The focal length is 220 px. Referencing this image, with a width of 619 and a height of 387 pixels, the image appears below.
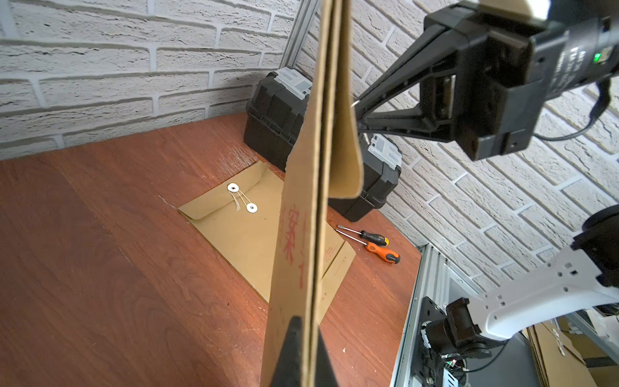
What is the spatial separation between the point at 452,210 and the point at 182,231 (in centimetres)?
73.1

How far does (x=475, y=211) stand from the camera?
636mm

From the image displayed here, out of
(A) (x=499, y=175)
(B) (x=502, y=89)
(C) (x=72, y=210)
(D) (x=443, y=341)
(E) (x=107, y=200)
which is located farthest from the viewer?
(A) (x=499, y=175)

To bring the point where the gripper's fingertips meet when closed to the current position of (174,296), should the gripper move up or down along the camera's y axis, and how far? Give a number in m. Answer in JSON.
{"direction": "down", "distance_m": 0.089}

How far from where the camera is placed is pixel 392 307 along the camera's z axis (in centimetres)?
51.9

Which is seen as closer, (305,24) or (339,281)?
(339,281)

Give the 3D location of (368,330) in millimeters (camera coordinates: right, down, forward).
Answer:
(133, 256, 457)

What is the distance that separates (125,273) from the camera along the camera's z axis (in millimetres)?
324

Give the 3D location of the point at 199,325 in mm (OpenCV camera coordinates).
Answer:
(-159, 178, 328)

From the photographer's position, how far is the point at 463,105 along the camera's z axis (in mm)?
154

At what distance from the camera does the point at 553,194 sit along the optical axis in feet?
1.741

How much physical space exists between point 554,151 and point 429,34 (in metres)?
0.590

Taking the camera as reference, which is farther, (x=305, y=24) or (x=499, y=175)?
(x=305, y=24)

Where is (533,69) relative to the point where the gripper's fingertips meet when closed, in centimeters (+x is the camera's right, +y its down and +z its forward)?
(12.4, -11.7, 2.3)

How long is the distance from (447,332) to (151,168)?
687 millimetres

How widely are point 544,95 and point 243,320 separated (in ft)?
1.351

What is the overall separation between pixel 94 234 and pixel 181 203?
13.1 cm

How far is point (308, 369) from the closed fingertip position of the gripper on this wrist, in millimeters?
32

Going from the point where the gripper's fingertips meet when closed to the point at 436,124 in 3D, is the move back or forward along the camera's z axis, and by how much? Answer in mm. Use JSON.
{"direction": "forward", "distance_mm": 71}

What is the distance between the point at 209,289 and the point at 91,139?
1.201ft

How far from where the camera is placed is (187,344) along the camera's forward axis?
0.309 metres

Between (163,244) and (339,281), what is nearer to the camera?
(163,244)

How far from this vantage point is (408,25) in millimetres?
543

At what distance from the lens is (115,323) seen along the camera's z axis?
0.289m

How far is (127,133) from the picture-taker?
1.546 ft

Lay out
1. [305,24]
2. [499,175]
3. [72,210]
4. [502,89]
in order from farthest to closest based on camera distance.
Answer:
[305,24]
[499,175]
[72,210]
[502,89]

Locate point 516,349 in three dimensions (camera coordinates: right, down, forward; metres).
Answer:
(0.614, 0.405, 0.626)
